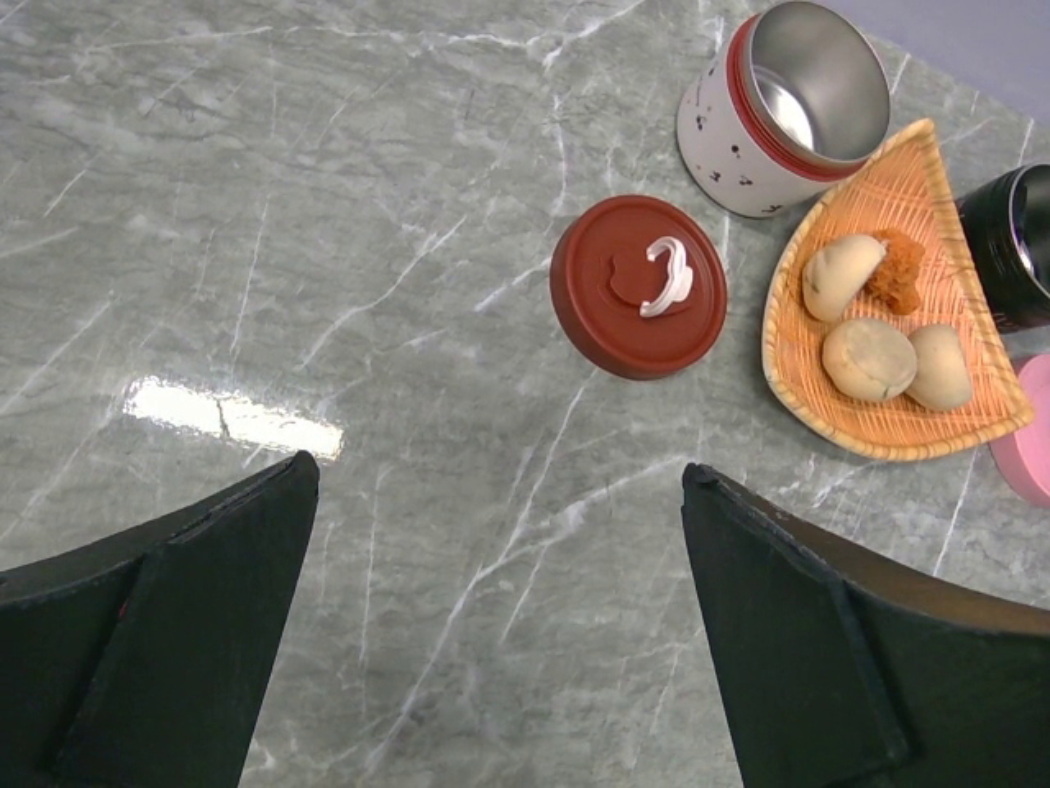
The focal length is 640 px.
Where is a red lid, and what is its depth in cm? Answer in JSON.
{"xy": [640, 307], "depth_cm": 39.0}
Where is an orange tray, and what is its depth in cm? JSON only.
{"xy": [916, 181], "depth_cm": 44.8}
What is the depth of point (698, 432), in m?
0.407
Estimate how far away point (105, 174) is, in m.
0.320
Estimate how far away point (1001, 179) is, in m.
0.466
